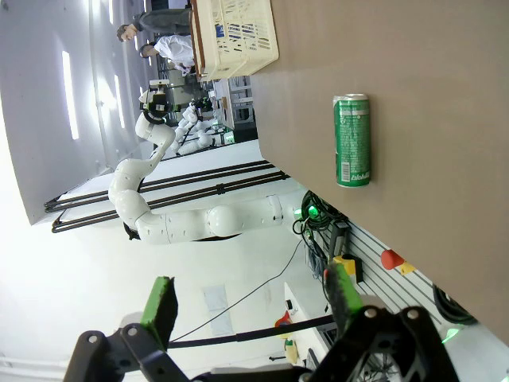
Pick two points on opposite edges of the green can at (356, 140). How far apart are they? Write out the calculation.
Physical span ≈ 5.2 cm
Opposite edges: (335, 141), (370, 140)
Span in the image = √((370 - 335)² + (141 - 140)²) = 35 px
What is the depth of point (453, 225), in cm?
26.6
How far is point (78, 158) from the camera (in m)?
2.79
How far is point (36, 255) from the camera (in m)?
1.77
